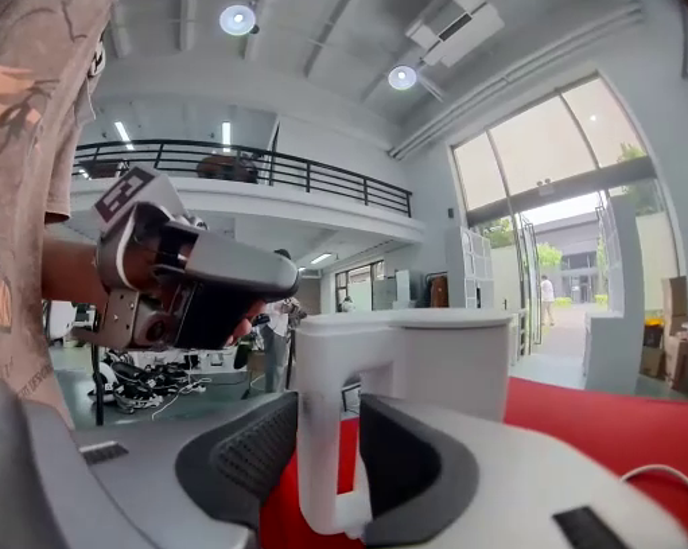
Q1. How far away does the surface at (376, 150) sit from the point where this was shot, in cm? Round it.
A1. around 407 centimeters

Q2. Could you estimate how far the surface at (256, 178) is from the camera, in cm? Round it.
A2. around 294 centimeters

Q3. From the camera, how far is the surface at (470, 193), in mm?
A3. around 3446 millimeters

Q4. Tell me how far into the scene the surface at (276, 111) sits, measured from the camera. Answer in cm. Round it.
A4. around 314 centimeters

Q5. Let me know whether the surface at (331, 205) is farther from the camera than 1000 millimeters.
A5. yes

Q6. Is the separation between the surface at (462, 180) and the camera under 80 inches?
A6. no

